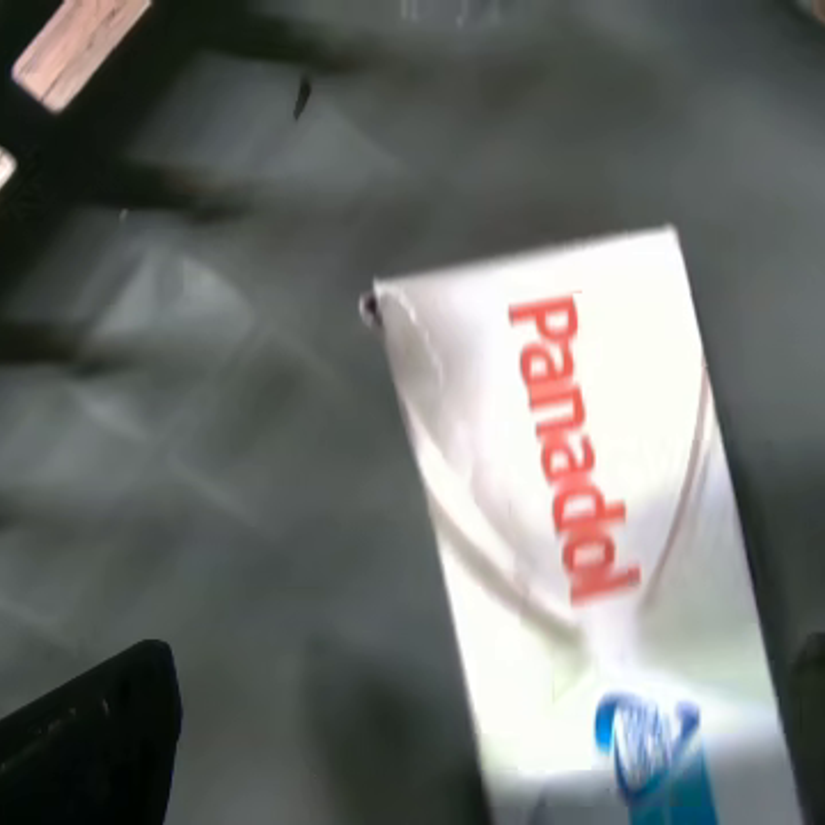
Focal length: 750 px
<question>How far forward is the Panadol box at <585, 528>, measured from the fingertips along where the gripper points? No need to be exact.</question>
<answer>0.04 m</answer>
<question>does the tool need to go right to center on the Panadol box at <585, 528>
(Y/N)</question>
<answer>Y</answer>
